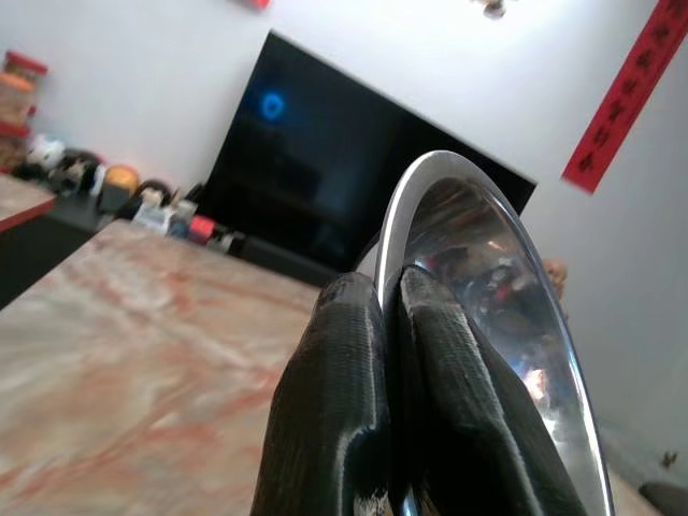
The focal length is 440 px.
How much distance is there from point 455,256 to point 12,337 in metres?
0.372

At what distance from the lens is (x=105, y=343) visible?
406mm

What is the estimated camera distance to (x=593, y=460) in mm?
189

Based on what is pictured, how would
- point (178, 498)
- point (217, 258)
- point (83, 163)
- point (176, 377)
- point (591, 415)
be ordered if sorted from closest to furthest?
1. point (591, 415)
2. point (178, 498)
3. point (176, 377)
4. point (217, 258)
5. point (83, 163)

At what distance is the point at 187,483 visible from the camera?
302 mm

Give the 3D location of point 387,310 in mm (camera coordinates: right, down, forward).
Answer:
(8, 10, 86)

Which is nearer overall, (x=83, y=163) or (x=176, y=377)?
(x=176, y=377)

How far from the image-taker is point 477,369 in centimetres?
6.2

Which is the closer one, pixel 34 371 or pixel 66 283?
pixel 34 371

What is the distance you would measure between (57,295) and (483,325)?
1.420 ft

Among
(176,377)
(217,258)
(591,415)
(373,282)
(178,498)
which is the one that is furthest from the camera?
(217,258)

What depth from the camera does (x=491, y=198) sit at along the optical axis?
0.177 meters

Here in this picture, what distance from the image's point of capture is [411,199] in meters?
0.114

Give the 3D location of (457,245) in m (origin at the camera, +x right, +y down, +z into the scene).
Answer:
(0.046, -0.007, 0.185)

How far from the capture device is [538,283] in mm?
202

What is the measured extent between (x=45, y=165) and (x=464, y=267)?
1403mm

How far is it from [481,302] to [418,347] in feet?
0.465

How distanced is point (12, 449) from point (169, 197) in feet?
3.949

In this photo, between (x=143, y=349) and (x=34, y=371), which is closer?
(x=34, y=371)

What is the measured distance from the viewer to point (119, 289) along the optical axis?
20.00 inches

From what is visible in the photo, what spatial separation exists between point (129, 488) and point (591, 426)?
0.273 metres

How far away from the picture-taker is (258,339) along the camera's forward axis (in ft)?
1.791

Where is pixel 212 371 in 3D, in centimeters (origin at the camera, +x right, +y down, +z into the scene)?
(-13.8, 11.1, 44.0)
